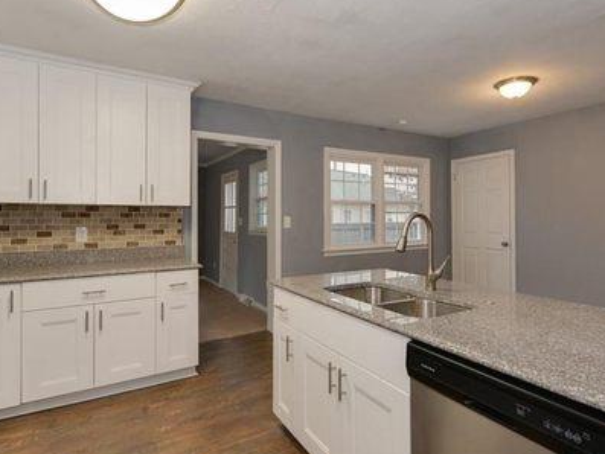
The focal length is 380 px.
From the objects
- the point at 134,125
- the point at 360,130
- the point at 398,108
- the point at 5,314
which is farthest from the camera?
the point at 360,130

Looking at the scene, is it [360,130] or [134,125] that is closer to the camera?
[134,125]

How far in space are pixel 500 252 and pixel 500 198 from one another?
2.13ft

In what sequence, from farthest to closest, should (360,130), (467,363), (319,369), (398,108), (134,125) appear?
(360,130) → (398,108) → (134,125) → (319,369) → (467,363)

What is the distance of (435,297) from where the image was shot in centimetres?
174

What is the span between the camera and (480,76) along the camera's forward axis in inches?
114

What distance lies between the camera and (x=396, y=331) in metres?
1.30

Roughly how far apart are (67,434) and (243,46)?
252 centimetres

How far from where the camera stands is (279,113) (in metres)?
3.99

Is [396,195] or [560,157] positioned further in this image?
[396,195]

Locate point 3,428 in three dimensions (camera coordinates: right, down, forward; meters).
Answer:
(-1.72, 1.17, 2.35)

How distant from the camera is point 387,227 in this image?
191 inches

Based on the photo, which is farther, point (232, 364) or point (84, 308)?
point (232, 364)

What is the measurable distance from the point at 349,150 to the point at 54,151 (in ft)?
9.43

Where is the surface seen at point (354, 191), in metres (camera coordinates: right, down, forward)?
(0.64, -0.44, 4.59)

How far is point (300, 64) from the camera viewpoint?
275 cm

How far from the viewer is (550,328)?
123 centimetres

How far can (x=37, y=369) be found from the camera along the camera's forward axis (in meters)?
2.47

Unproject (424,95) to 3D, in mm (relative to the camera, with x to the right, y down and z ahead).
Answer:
(1112, -1194, 3379)

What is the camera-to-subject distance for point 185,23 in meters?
2.18

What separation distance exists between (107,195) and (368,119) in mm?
2763

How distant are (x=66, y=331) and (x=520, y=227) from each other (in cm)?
443

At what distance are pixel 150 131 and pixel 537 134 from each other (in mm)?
3938
